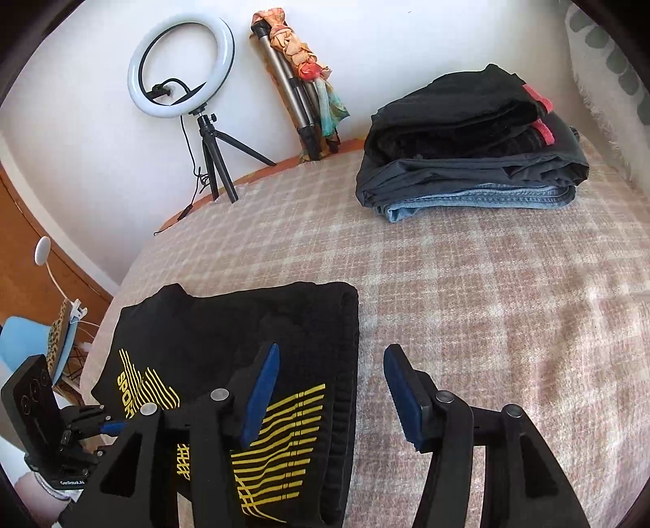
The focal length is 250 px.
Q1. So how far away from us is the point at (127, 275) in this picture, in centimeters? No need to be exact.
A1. 57 cm.

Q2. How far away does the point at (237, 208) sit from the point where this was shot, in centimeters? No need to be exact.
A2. 42 cm.

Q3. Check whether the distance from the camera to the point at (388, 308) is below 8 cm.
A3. No.

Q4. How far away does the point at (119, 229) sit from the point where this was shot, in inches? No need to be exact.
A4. 33 in or so.

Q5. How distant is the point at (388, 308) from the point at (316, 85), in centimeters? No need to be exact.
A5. 37 cm

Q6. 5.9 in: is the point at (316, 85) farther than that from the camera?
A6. Yes.

